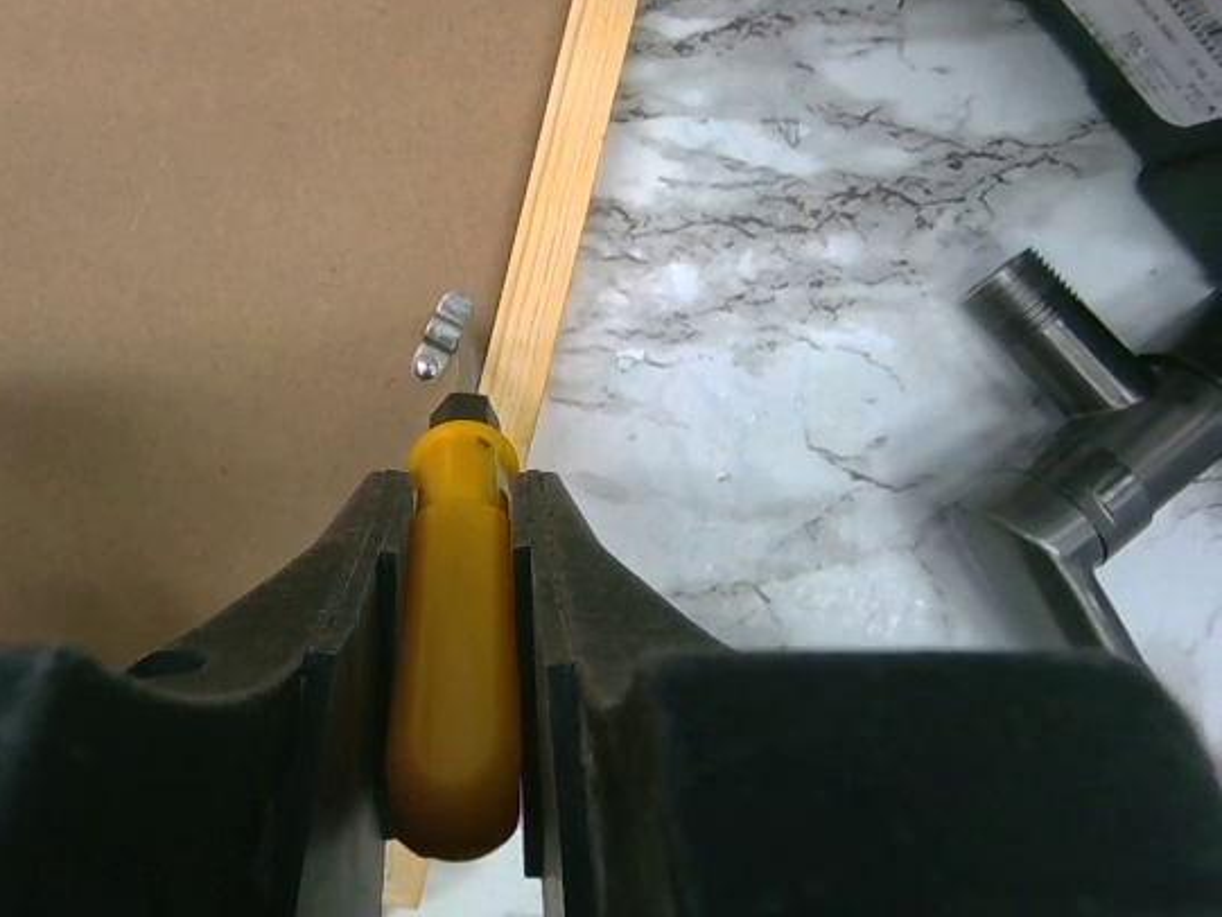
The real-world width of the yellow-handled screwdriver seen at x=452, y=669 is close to 1.4 cm.
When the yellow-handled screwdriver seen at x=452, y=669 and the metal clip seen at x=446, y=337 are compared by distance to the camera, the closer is the yellow-handled screwdriver.
